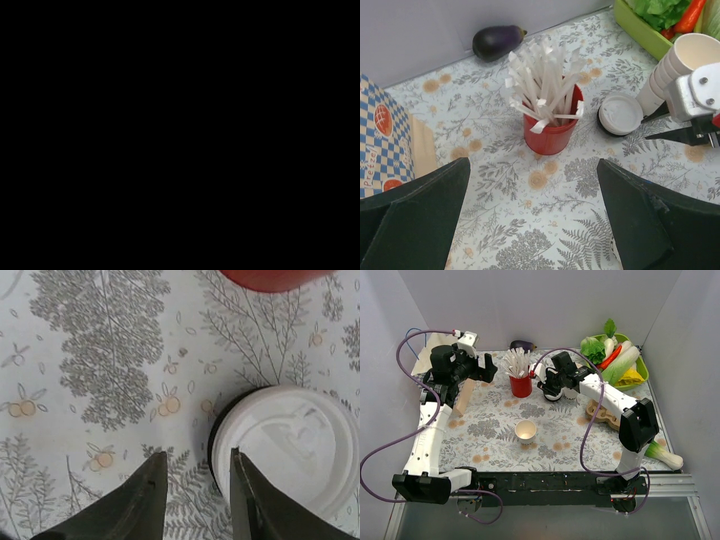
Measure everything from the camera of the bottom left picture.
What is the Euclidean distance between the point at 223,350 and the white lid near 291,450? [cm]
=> 8.5 cm
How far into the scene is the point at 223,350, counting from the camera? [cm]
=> 29.2 cm
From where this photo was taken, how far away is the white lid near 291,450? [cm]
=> 26.4 cm
